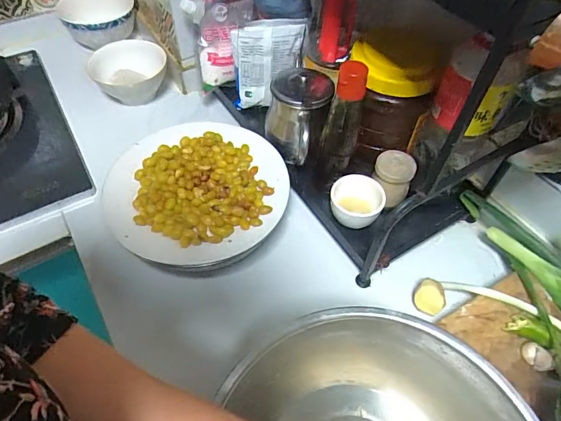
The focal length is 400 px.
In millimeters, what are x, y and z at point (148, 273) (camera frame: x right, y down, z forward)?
(-184, 88, 554)

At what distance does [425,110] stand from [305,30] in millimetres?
235

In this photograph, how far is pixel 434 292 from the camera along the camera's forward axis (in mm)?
504

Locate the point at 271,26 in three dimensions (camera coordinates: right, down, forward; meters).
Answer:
(-0.014, -0.281, 0.606)

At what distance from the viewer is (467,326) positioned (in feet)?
1.572

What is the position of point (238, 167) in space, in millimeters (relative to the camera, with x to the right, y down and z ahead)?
(-60, -61, 563)

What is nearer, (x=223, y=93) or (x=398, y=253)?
(x=398, y=253)

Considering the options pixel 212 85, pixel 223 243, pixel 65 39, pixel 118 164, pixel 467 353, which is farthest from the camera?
pixel 65 39

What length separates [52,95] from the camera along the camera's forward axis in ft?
2.671

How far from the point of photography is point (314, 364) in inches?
16.34

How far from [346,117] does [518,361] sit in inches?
13.95

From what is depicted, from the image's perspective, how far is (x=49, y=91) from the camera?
807 millimetres

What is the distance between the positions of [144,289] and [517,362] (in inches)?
18.53

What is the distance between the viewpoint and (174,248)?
47.8 centimetres

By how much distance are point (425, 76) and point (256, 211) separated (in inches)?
10.35

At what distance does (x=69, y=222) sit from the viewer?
62.1cm

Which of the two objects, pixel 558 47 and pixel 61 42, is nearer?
pixel 558 47

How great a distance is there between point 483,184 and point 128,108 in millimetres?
744

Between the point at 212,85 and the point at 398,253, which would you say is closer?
the point at 398,253

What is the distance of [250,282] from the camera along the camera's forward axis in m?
0.549

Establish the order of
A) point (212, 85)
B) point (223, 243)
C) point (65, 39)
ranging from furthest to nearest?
point (65, 39) → point (212, 85) → point (223, 243)

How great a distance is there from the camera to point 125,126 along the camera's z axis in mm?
930

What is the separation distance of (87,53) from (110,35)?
79mm
